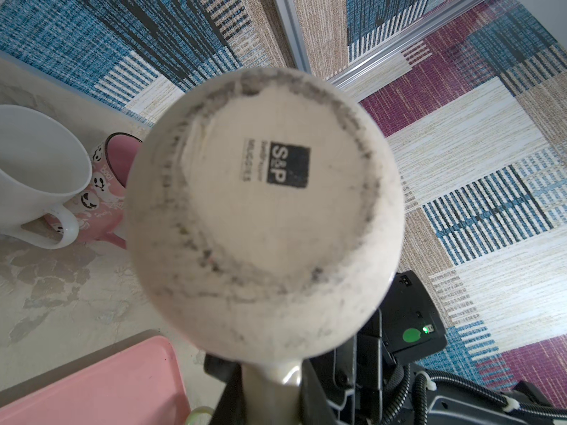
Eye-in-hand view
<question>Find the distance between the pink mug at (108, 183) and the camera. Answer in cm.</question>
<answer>24.3 cm</answer>
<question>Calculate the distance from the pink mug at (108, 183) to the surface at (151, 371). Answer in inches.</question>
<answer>9.3 in</answer>
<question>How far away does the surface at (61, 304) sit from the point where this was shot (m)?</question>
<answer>0.254 m</answer>
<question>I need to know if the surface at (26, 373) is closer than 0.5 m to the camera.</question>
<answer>yes</answer>
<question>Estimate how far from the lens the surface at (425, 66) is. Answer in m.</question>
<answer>0.678 m</answer>
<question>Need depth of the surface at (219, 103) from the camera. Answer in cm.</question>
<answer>5.9 cm</answer>
